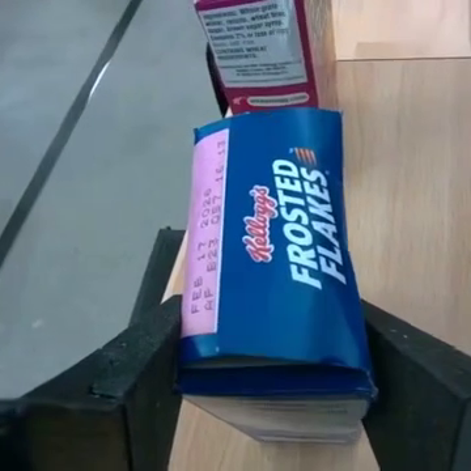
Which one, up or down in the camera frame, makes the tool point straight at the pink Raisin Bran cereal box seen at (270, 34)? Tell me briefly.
Go up.
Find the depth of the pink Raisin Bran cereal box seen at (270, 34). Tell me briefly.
It's about 15.9 centimeters away.
